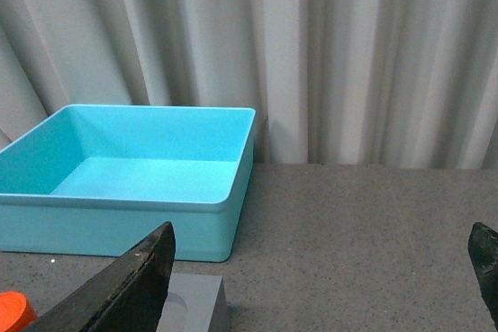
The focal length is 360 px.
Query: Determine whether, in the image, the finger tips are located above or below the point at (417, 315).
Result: Above
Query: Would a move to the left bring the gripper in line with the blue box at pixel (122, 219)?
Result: Yes
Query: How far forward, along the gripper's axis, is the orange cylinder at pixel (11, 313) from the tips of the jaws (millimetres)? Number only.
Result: 105
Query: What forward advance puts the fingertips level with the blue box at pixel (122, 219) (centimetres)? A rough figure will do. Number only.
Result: 23
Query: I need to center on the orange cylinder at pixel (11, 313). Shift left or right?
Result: left
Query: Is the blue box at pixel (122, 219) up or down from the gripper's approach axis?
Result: down
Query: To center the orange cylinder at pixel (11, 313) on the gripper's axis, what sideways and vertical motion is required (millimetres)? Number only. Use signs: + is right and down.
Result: [-229, 187]
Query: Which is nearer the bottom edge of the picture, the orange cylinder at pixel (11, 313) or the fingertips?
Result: The orange cylinder at pixel (11, 313)
